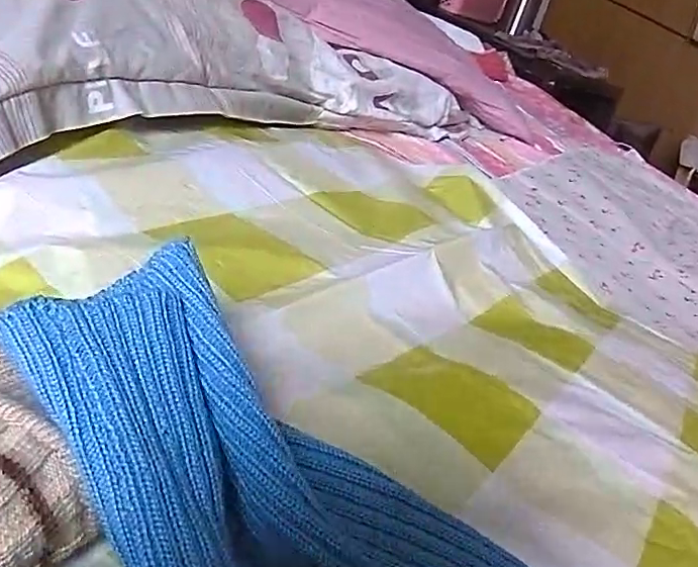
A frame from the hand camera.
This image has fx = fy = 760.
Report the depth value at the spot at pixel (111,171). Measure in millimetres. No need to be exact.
308
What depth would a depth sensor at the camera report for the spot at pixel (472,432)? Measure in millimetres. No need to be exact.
239
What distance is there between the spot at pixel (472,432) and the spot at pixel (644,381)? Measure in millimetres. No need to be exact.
158
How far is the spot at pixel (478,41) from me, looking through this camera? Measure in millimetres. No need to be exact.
1195
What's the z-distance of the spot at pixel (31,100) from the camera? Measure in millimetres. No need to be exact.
299
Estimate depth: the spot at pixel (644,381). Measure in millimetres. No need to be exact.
354
